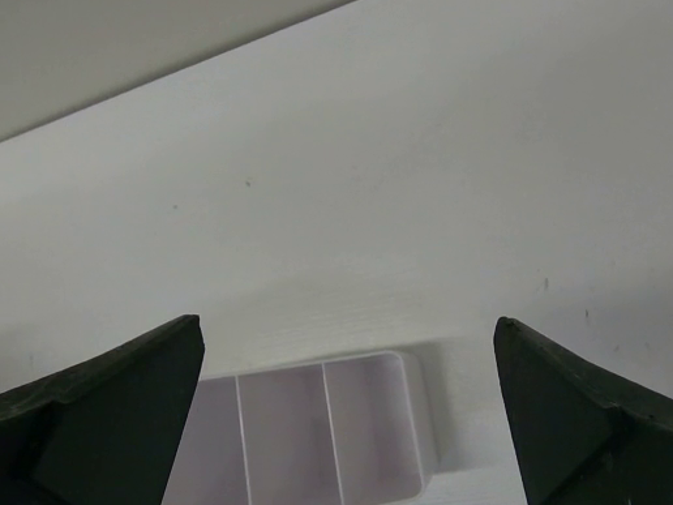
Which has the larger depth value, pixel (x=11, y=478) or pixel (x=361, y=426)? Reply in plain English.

Comparing pixel (x=11, y=478) with pixel (x=361, y=426), the object at greater depth is pixel (x=361, y=426).

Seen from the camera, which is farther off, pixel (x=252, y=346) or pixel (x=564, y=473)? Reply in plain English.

In this photo, of pixel (x=252, y=346) and pixel (x=564, y=473), the more distant one is pixel (x=252, y=346).

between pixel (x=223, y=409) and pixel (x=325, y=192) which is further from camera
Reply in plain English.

Of the pair pixel (x=223, y=409) and pixel (x=325, y=192), the one farther out is pixel (x=325, y=192).

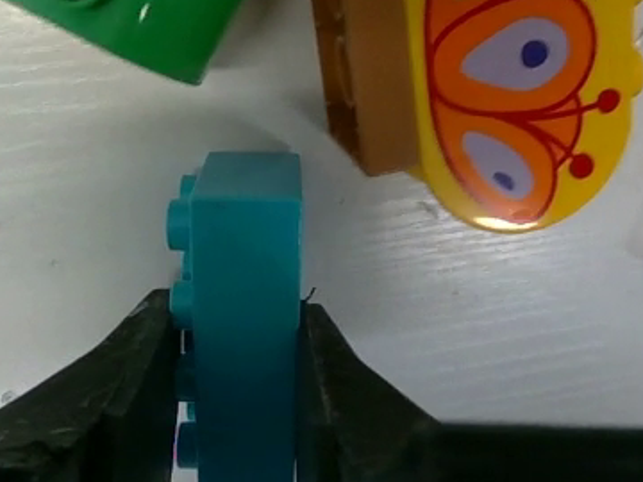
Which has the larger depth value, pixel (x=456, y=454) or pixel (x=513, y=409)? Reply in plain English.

Comparing pixel (x=456, y=454) with pixel (x=513, y=409), the object at greater depth is pixel (x=513, y=409).

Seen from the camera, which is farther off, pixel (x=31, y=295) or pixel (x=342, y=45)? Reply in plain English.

In this photo, of pixel (x=31, y=295) and pixel (x=342, y=45), the more distant one is pixel (x=31, y=295).

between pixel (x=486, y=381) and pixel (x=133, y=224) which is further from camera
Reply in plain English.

Of the pair pixel (x=486, y=381) and pixel (x=133, y=224), the one farther out is pixel (x=486, y=381).

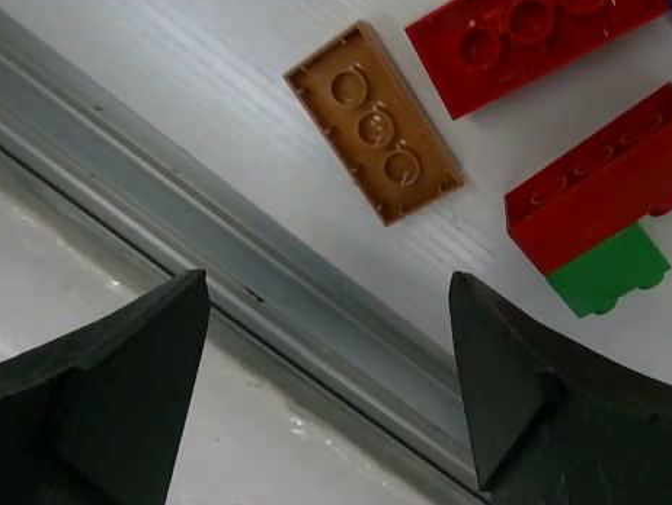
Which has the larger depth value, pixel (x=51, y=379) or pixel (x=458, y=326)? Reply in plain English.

Comparing pixel (x=51, y=379) with pixel (x=458, y=326), the object at greater depth is pixel (x=458, y=326).

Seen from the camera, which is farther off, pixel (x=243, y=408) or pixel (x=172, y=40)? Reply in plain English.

In this photo, of pixel (x=243, y=408) and pixel (x=172, y=40), the more distant one is pixel (x=243, y=408).

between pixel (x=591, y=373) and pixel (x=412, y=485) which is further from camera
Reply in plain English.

Of the pair pixel (x=591, y=373) and pixel (x=412, y=485), the one farther out is pixel (x=412, y=485).

